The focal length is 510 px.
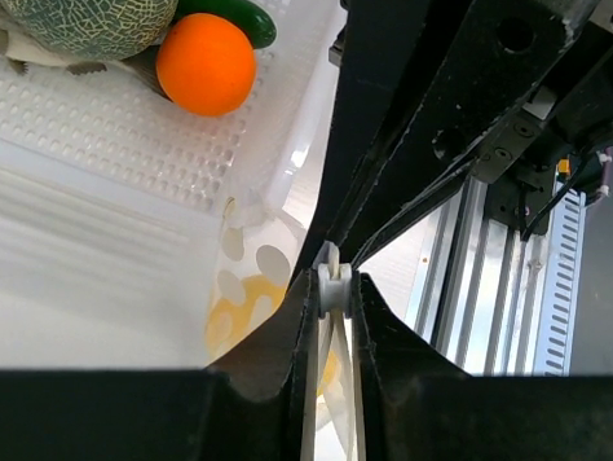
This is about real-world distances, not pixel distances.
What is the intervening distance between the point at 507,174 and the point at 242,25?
0.941 ft

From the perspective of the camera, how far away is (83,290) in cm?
38.0

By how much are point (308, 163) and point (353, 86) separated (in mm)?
325

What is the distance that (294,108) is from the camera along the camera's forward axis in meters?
0.363

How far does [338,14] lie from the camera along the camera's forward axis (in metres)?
0.372

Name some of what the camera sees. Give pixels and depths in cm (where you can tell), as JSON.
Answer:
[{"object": "green cucumber", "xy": [224, 8], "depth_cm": 40.8}, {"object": "bag", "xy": [243, 310]}]

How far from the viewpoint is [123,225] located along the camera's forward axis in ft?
1.313

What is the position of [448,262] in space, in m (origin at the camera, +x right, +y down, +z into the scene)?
(0.132, 0.029, 0.462)

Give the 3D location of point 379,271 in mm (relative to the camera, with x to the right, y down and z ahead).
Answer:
(65, 36, 441)

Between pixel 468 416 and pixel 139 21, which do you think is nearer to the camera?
pixel 468 416

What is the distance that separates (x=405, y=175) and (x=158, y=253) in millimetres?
301

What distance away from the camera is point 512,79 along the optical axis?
0.348ft

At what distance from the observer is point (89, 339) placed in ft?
1.222

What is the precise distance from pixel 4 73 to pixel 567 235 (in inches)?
20.70

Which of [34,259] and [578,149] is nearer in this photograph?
[34,259]

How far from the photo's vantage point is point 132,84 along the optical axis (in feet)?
1.392

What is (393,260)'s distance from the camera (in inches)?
17.60

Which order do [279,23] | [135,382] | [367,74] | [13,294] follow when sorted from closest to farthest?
[135,382]
[367,74]
[13,294]
[279,23]
